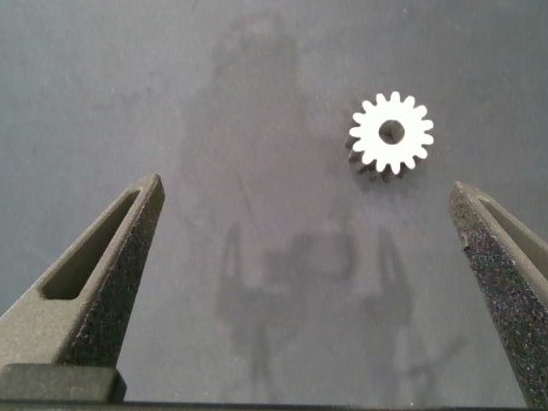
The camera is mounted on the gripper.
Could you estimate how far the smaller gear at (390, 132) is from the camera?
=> 9.9 in.
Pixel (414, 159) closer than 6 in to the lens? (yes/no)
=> No.
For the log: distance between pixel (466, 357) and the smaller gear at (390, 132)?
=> 6.2 in.
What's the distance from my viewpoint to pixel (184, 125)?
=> 10.8 in.
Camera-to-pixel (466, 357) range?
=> 9.9 in.
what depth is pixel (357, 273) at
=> 10.2 in.
